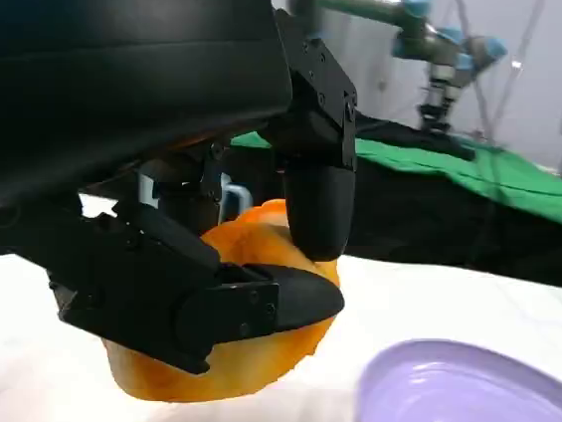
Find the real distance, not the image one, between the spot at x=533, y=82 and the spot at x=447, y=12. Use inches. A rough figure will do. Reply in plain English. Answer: Straight-line distance, the spot at x=533, y=82 to the spot at x=447, y=12: 22 in.
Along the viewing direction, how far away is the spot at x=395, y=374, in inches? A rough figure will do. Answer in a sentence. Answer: Relative to the camera, the spot at x=395, y=374 sits at a depth of 11 in.
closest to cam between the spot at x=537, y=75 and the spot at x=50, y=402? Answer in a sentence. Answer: Of the two, the spot at x=537, y=75 and the spot at x=50, y=402, the one nearest the camera is the spot at x=50, y=402.
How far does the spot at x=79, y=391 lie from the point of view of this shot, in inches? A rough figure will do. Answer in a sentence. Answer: Seen from the camera, the spot at x=79, y=391 lies at a depth of 9 in.
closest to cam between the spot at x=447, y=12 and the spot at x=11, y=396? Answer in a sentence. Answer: Out of the spot at x=447, y=12 and the spot at x=11, y=396, closest to the camera is the spot at x=11, y=396.
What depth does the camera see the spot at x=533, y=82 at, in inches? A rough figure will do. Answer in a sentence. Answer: From where the picture was taken, the spot at x=533, y=82 is about 72 in away.
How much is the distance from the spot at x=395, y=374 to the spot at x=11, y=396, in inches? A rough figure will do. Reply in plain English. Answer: Straight-line distance, the spot at x=395, y=374 to the spot at x=11, y=396: 9 in.
